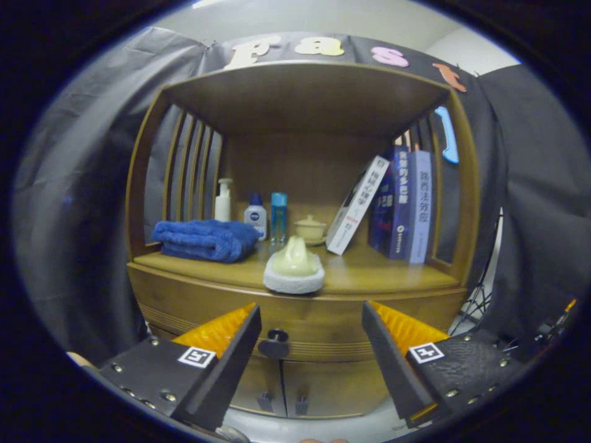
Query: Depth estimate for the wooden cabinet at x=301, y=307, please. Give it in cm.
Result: Approximately 21.9 cm.
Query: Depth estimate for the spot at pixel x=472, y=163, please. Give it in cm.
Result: Approximately 19.5 cm.
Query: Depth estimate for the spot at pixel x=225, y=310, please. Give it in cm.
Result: Approximately 23.1 cm.
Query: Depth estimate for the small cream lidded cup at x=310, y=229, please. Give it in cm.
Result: Approximately 47.2 cm.
